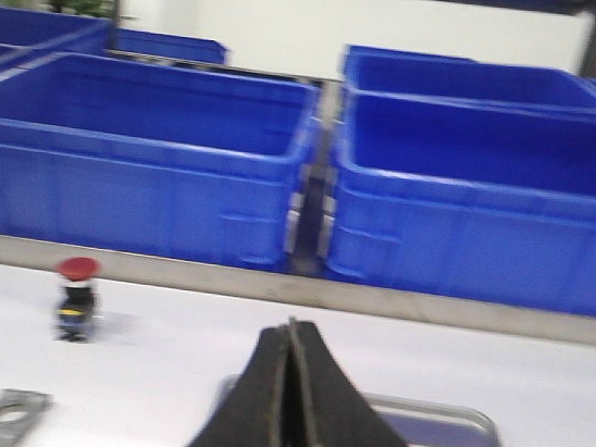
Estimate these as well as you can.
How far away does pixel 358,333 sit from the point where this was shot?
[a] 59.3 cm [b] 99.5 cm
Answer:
[a] 59.3 cm
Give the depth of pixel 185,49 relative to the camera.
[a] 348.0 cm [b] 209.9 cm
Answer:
[b] 209.9 cm
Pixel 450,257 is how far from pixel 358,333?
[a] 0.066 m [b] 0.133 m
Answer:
[b] 0.133 m
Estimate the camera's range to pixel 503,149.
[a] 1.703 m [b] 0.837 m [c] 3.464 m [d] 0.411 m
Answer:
[b] 0.837 m
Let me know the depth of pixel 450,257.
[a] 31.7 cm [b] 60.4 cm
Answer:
[b] 60.4 cm
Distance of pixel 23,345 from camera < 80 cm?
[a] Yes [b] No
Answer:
[a] Yes
